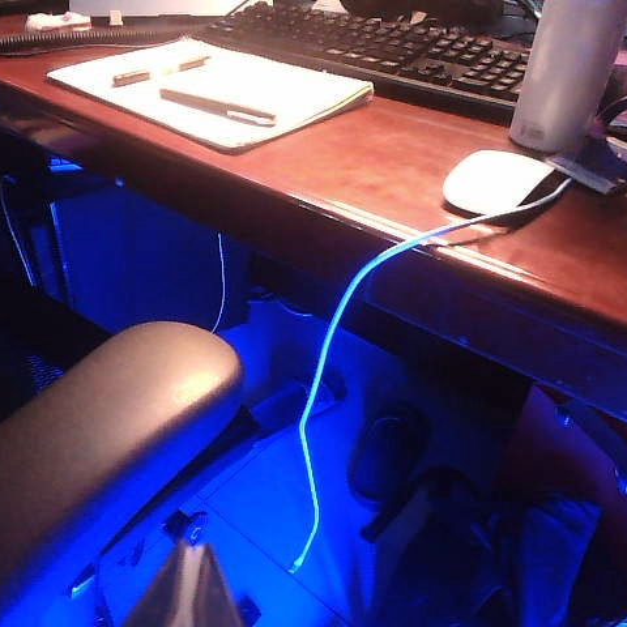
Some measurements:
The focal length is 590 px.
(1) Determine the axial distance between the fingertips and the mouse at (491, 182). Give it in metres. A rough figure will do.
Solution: 0.38
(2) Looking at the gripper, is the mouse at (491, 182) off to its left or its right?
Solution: right
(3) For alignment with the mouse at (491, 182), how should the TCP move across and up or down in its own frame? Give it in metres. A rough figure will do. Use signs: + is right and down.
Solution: [0.19, 0.05]
